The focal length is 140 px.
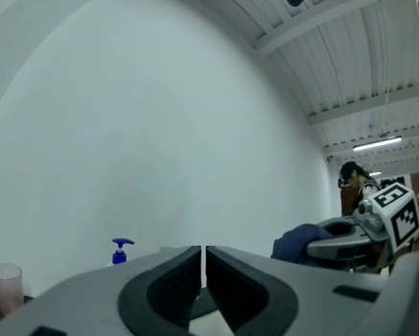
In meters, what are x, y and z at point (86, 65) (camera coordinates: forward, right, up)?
(0.315, -0.381, 0.329)

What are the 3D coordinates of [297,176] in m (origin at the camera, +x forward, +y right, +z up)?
(1.325, 0.877, -0.077)

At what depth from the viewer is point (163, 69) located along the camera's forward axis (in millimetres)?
510

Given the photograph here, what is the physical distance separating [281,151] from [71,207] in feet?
4.25

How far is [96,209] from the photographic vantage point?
300 mm

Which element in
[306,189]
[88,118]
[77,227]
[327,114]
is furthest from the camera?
[327,114]

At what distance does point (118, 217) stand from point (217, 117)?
571 mm

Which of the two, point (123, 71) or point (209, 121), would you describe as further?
point (209, 121)

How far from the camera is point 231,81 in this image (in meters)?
0.83

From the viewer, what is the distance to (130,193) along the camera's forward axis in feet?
1.21

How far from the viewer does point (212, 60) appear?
745 mm

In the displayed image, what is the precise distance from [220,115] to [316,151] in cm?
270.3

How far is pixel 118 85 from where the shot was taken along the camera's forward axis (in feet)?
1.26

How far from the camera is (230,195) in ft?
2.06

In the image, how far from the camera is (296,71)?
1698 mm

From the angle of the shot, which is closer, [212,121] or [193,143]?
[193,143]

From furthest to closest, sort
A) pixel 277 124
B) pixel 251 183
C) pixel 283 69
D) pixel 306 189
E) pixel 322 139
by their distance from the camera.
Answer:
pixel 322 139 → pixel 283 69 → pixel 306 189 → pixel 277 124 → pixel 251 183

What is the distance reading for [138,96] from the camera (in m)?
0.43

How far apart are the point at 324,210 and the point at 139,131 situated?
3.15 meters

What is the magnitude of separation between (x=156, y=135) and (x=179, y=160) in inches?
4.60

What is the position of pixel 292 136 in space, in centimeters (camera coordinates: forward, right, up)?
(145.8, 91.1, 34.3)

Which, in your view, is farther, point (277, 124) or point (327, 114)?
point (327, 114)

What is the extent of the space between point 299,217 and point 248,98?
114.8 cm
